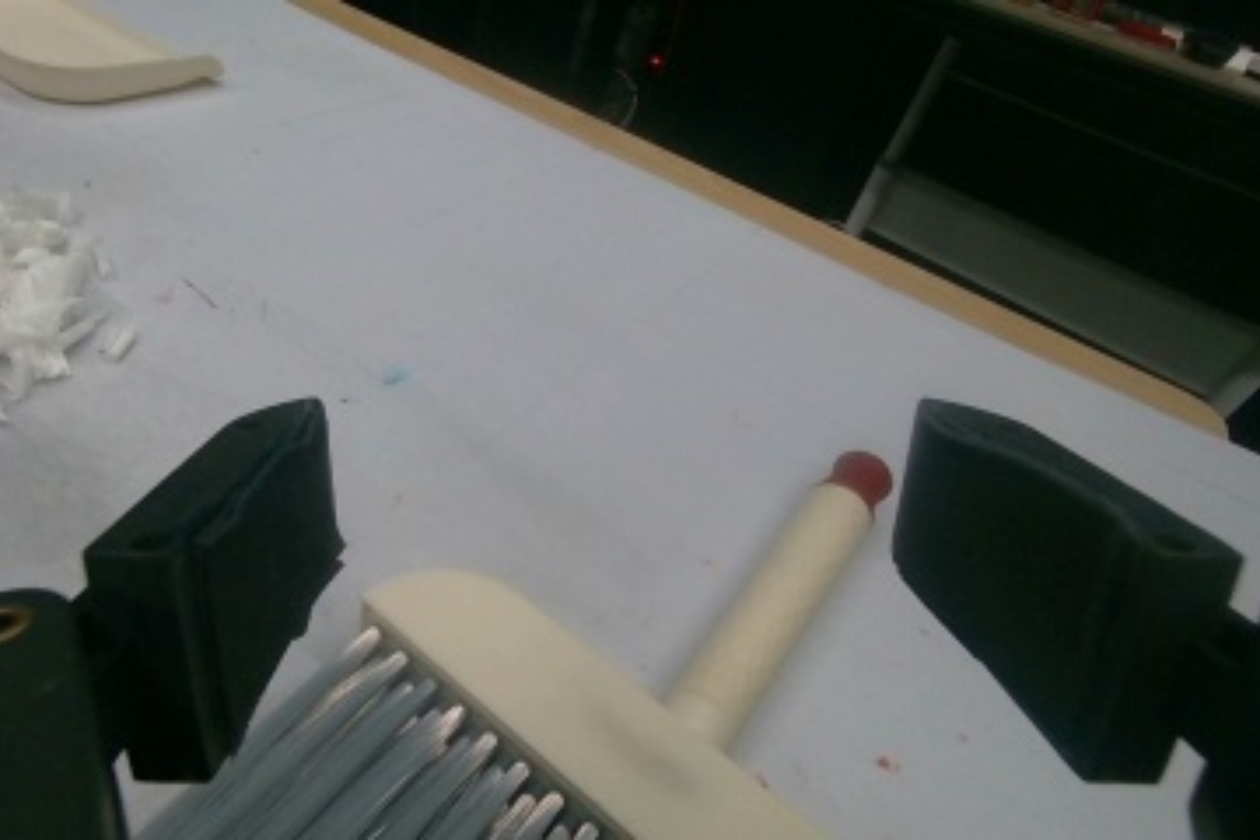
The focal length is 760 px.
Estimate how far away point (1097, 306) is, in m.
1.453
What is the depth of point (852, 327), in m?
0.389
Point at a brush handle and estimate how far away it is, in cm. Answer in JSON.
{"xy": [729, 673], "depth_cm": 21.4}
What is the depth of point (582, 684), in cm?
18.3
